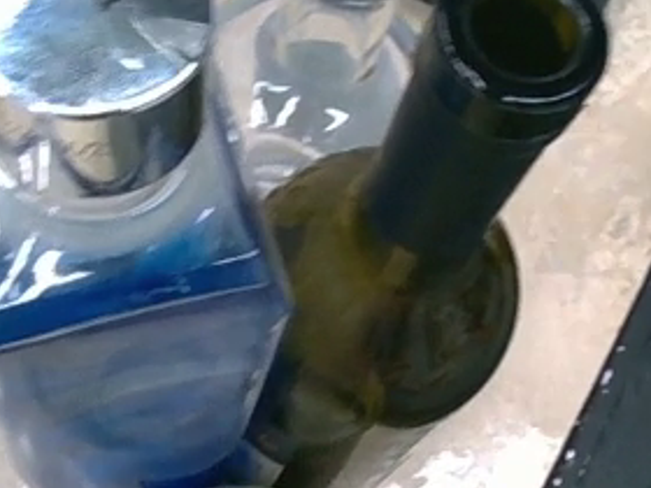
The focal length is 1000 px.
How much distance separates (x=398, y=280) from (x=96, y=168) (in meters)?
0.098

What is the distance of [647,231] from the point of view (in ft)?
1.633

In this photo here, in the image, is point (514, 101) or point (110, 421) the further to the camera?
point (110, 421)

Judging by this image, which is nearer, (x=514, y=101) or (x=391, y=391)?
(x=514, y=101)

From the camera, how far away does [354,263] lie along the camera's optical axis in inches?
8.76

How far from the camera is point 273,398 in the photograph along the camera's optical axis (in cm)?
25.5

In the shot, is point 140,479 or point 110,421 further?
point 140,479

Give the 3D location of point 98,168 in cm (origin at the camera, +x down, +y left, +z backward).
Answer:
(-1.0, 3.0, -13.5)

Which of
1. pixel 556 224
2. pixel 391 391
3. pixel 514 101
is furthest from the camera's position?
pixel 556 224

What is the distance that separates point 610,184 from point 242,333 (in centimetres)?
36.8

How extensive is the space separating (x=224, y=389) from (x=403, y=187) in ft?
0.175

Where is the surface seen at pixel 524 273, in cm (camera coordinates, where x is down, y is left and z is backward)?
(1.5, -9.4, -47.7)

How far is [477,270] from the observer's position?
230 mm

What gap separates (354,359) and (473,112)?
88 millimetres

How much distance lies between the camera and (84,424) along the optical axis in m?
0.190

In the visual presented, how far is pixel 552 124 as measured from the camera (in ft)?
0.539

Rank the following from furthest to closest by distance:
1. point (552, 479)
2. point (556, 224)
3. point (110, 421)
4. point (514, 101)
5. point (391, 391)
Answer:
1. point (556, 224)
2. point (552, 479)
3. point (391, 391)
4. point (110, 421)
5. point (514, 101)

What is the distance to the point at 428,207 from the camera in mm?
191

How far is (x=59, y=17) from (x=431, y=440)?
1.108 feet

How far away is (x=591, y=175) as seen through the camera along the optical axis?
1.657 ft

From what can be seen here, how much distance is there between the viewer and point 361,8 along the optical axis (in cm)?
26.3

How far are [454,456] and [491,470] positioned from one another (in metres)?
0.018

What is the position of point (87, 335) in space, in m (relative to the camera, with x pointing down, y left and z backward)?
(0.014, 0.037, -0.153)
